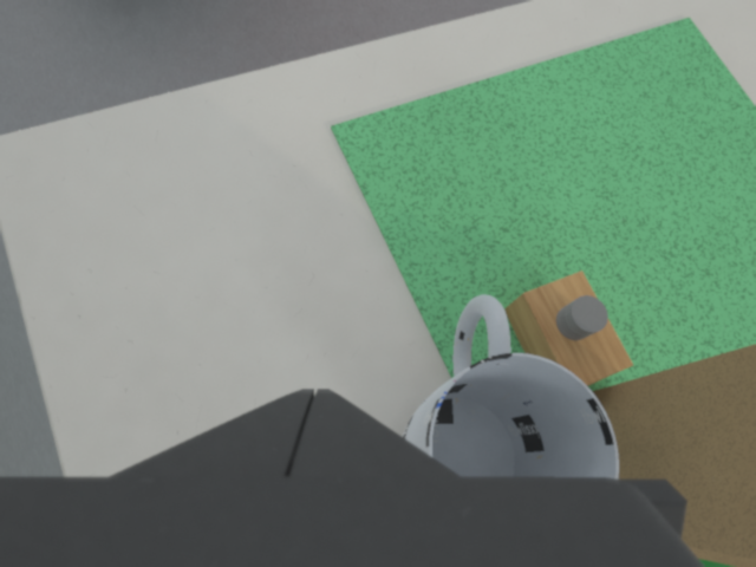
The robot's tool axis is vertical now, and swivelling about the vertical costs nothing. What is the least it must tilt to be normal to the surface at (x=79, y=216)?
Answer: roughly 0°
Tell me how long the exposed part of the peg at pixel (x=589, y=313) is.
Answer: roughly 0.019 m
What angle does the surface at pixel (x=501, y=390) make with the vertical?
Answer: roughly 3°
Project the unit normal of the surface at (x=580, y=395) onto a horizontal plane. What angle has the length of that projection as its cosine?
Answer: roughly 0°
